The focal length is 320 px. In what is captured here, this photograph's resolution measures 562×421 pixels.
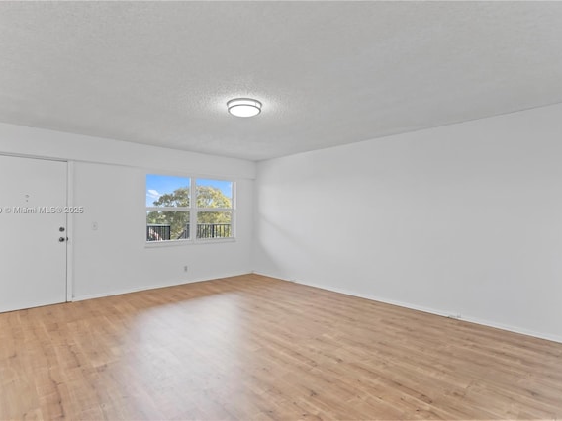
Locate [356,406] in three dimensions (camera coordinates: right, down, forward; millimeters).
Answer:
(510, 1326, 2143)

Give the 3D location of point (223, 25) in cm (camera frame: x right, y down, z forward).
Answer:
(-36, -114, 194)

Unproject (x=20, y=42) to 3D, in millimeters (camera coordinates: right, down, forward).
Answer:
(-1772, -1140, 2098)

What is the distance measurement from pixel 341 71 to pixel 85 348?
135 inches

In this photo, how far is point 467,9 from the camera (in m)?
1.83

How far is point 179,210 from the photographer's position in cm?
601

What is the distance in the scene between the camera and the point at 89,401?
6.98ft

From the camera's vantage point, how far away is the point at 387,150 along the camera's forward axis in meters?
4.84

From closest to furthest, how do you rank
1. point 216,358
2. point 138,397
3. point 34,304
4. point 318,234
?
point 138,397
point 216,358
point 34,304
point 318,234

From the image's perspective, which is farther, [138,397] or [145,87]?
[145,87]

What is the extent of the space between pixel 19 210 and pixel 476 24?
540 centimetres

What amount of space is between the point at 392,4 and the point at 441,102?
191 centimetres

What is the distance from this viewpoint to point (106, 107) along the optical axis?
11.2 ft

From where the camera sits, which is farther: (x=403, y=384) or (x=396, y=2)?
(x=403, y=384)

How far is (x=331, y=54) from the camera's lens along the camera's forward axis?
7.63 ft

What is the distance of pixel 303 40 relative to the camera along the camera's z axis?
6.94 ft

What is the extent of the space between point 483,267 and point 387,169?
1.83 meters

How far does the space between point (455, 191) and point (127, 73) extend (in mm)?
3963

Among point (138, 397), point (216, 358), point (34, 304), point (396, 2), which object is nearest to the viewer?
point (396, 2)

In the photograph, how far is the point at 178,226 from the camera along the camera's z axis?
6.00 m

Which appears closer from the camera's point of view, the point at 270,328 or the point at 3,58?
the point at 3,58

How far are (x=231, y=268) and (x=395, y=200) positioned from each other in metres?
3.67

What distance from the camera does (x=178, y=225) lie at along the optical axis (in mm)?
6002
